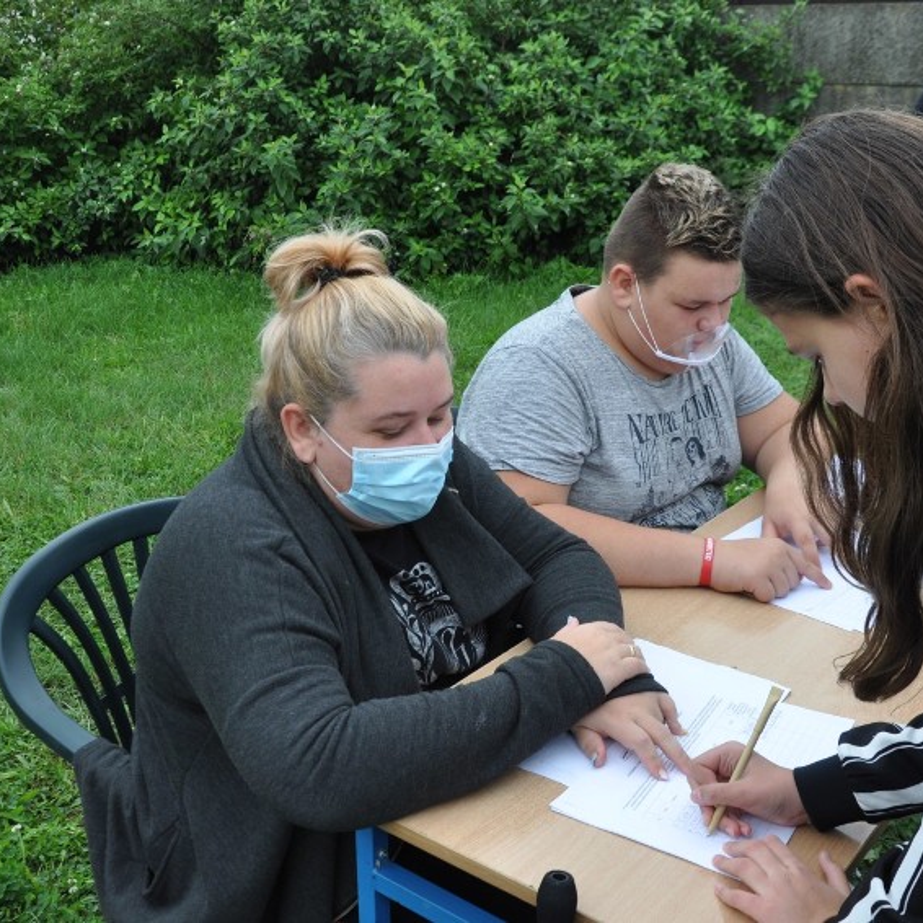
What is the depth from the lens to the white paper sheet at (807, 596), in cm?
221.5
